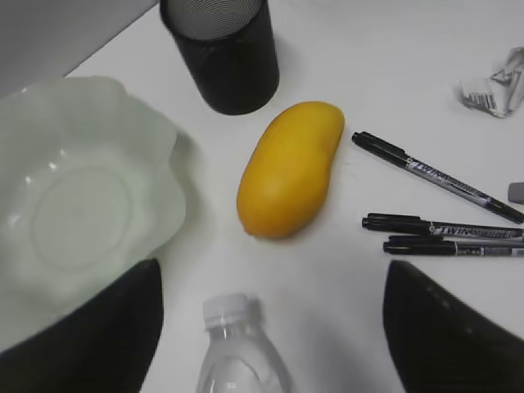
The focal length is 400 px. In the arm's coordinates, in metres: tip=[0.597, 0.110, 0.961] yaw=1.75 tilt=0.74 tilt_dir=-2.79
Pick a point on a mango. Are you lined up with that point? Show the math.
Mango: pixel (291, 168)
Where the gripper would land if it went straight down: (304, 319)
Error right in the picture ≈ -0.004 m
Error up in the picture ≈ 0.099 m
Picture right, in the arm's axes = (cos(yaw), sin(yaw)) = (cos(1.75), sin(1.75)) = (-0.178, 0.984)
Picture up, in the arm's axes = (-sin(yaw), cos(yaw)) = (-0.984, -0.178)
Move = error right × picture right + error up × picture up = -0.004 × (-0.178, 0.984) + 0.099 × (-0.984, -0.178) = (-0.097, -0.022) m
Target = tip + move = (0.597, 0.110) + (-0.097, -0.022) = (0.500, 0.088) m
Distance to move = √((-0.097)² + (-0.022)²) = 0.099 m
Lined up (within 0.02 m)? 0.099 ≥ 0.02, so no
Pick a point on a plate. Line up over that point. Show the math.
Plate: pixel (83, 196)
Where the gripper would land if it went straight down: (304, 319)
Error right in the picture ≈ -0.196 m
Error up in the picture ≈ 0.104 m
Picture right, in the arm's axes = (cos(yaw), sin(yaw)) = (cos(1.75), sin(1.75)) = (-0.178, 0.984)
Picture up, in the arm's axes = (-sin(yaw), cos(yaw)) = (-0.984, -0.178)
Move = error right × picture right + error up × picture up = -0.196 × (-0.178, 0.984) + 0.104 × (-0.984, -0.178) = (-0.067, -0.211) m
Target = tip + move = (0.597, 0.110) + (-0.067, -0.211) = (0.530, -0.101) m
Distance to move = √((-0.067)² + (-0.211)²) = 0.221 m
Lined up to begin with (within 0.02 m)? 0.221 ≥ 0.02, so no
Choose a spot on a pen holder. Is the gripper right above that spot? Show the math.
Pen holder: pixel (220, 53)
Where the gripper would land if it went straight down: (304, 319)
Error right in the picture ≈ -0.052 m
Error up in the picture ≈ 0.179 m
Picture right, in the arm's axes = (cos(yaw), sin(yaw)) = (cos(1.75), sin(1.75)) = (-0.178, 0.984)
Picture up, in the arm's axes = (-sin(yaw), cos(yaw)) = (-0.984, -0.178)
Move = error right × picture right + error up × picture up = -0.052 × (-0.178, 0.984) + 0.179 × (-0.984, -0.178) = (-0.167, -0.083) m
Target = tip + move = (0.597, 0.110) + (-0.167, -0.083) = (0.430, 0.027) m
Distance to move = √((-0.167)² + (-0.083)²) = 0.186 m
Lined up (within 0.02 m)? 0.186 ≥ 0.02, so no
